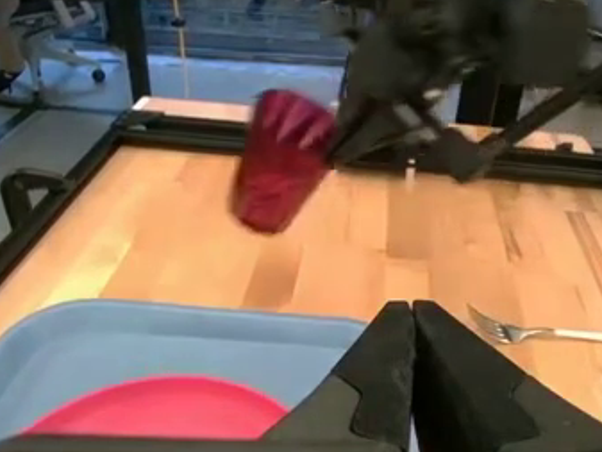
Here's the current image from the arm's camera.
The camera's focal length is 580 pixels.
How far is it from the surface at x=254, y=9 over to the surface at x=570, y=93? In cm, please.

309.0 centimeters.

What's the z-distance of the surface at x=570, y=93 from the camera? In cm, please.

71.3 centimeters.

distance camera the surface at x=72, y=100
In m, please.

3.007 meters.

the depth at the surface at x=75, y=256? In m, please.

0.630 meters.

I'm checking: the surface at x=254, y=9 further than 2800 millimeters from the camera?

Yes.

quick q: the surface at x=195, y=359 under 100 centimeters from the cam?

Yes.

